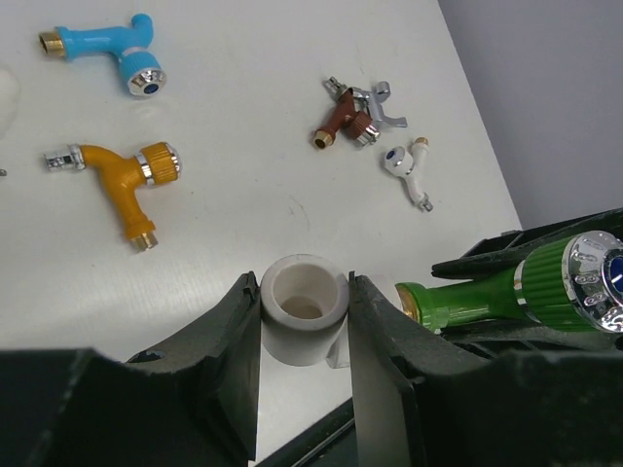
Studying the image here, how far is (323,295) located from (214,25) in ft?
1.44

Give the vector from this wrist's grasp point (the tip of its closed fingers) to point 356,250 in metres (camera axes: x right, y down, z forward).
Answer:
(0.058, -0.003, 0.354)

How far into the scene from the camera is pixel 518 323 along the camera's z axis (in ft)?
0.58

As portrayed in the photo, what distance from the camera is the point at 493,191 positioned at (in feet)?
2.36

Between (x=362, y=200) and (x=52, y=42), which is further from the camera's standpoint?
(x=362, y=200)

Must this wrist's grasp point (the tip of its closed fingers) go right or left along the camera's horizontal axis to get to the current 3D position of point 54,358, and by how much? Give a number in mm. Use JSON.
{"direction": "left", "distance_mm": 21}

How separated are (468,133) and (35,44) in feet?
2.16

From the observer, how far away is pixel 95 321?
327 mm

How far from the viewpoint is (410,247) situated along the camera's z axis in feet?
1.84

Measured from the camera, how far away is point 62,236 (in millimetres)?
326

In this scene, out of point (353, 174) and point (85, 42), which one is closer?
point (85, 42)

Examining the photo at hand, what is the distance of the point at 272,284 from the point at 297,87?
0.44 m

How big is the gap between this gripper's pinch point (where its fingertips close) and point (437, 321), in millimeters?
67

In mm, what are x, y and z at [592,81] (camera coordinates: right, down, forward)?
(476, -271, 645)

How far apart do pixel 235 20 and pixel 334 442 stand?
518 millimetres

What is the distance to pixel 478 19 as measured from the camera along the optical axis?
0.75 metres

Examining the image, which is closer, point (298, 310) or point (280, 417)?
point (298, 310)

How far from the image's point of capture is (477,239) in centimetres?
65.9

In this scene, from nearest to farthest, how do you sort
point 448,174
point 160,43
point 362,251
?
1. point 160,43
2. point 362,251
3. point 448,174

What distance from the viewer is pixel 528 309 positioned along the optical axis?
0.17 meters

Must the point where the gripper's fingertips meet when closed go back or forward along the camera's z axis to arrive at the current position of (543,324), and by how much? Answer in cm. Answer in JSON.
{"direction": "forward", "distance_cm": 1.9}

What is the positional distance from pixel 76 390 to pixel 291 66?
0.54 metres

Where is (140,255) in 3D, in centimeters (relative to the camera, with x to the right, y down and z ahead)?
(-16.3, 1.5, 35.8)

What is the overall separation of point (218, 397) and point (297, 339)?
58mm

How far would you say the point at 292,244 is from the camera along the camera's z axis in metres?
0.45

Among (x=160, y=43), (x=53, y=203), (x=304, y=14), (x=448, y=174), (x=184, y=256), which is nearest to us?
(x=53, y=203)

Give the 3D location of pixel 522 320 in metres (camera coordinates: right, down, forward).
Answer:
(0.096, 0.037, 0.174)
